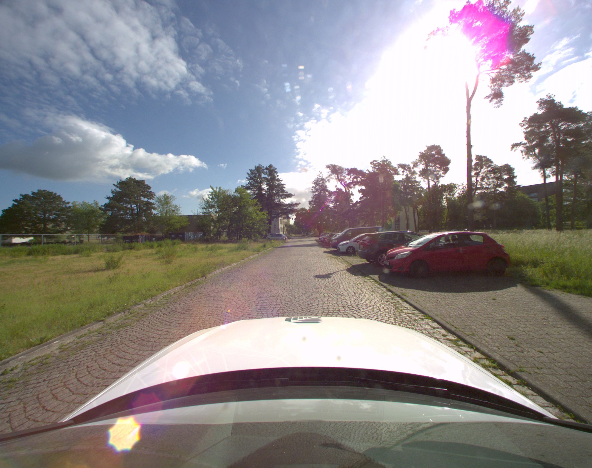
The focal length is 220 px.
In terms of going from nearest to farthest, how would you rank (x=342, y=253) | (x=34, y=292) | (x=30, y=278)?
(x=34, y=292) < (x=30, y=278) < (x=342, y=253)

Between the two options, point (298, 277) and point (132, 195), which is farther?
point (132, 195)

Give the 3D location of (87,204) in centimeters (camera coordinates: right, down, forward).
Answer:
(-6485, -859, 6757)

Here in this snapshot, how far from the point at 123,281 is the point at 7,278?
5473 millimetres

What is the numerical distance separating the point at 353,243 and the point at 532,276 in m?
10.3

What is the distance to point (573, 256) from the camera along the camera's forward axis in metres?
6.02

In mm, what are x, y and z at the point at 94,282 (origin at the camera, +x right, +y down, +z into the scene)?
(-6771, 1608, 7305)

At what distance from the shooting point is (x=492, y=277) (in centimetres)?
701

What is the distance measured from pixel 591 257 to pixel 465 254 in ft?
8.84

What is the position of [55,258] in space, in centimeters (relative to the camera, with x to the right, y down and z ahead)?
(-1751, 181, 1585)

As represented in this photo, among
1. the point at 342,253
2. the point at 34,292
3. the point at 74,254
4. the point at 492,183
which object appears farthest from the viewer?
the point at 492,183

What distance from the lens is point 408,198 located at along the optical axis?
73869 mm

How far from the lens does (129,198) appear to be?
6194 cm

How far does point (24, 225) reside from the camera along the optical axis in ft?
202

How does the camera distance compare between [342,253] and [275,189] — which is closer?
[342,253]

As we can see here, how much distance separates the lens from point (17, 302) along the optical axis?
502 cm

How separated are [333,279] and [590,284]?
5992 mm

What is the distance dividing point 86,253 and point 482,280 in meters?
23.7

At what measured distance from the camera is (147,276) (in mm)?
7925

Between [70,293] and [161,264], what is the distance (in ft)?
19.7

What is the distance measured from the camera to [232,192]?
41918 mm

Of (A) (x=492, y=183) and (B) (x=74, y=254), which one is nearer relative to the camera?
(B) (x=74, y=254)

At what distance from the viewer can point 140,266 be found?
11.0 metres
